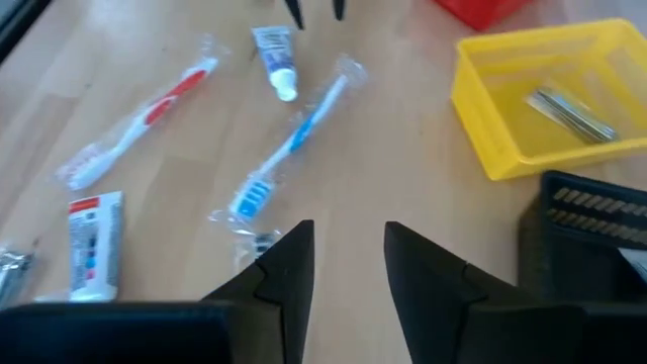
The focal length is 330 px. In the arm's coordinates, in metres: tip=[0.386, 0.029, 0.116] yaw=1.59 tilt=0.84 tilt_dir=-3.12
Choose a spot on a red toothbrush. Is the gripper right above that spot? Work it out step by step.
Red toothbrush: at (141, 115)
Spot straight below the gripper: (335, 296)
Offset right in the picture ≈ -0.161 m
Offset up in the picture ≈ 0.140 m
Picture right, in the arm's axes = (cos(yaw), sin(yaw)) = (cos(1.59), sin(1.59)) = (-0.019, 1.000)
Picture up, in the arm's axes = (-sin(yaw), cos(yaw)) = (-1.000, -0.019)
Move = offset right × picture right + offset up × picture up = -0.161 × (-0.019, 1.000) + 0.140 × (-1.000, -0.019) = (-0.137, -0.164) m
Target = tip + move = (0.386, 0.029) + (-0.137, -0.164) = (0.249, -0.135) m
Distance to move = √((-0.137)² + (-0.164)²) = 0.214 m
Lined up (within 0.02 m)? 0.214 ≥ 0.02, so no
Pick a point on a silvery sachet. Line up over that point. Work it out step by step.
Silvery sachet: at (571, 111)
Spot straight below the gripper: (335, 296)
Offset right in the picture ≈ 0.214 m
Offset up in the picture ≈ 0.159 m
Picture right, in the arm's axes = (cos(yaw), sin(yaw)) = (cos(1.59), sin(1.59)) = (-0.019, 1.000)
Picture up, in the arm's axes = (-sin(yaw), cos(yaw)) = (-1.000, -0.019)
Move = offset right × picture right + offset up × picture up = 0.214 × (-0.019, 1.000) + 0.159 × (-1.000, -0.019) = (-0.163, 0.211) m
Target = tip + move = (0.386, 0.029) + (-0.163, 0.211) = (0.223, 0.240) m
Distance to move = √((-0.163)² + 0.211²) = 0.267 m
Already lined up (within 0.02 m)? 0.267 ≥ 0.02, so no
